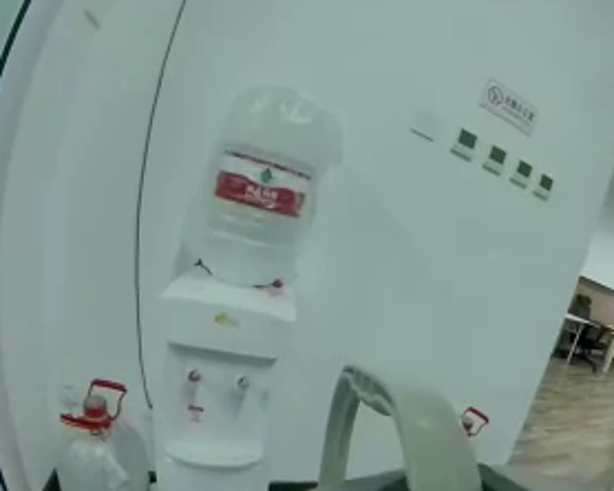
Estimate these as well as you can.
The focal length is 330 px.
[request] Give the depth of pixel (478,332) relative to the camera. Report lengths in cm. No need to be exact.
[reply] about 109 cm
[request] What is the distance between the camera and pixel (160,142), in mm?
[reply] about 924 mm
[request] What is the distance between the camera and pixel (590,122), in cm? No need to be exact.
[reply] about 102 cm
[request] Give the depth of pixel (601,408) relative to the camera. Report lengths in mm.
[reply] about 2093 mm
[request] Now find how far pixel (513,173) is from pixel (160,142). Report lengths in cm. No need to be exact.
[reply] about 109 cm
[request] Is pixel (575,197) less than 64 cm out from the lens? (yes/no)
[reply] no
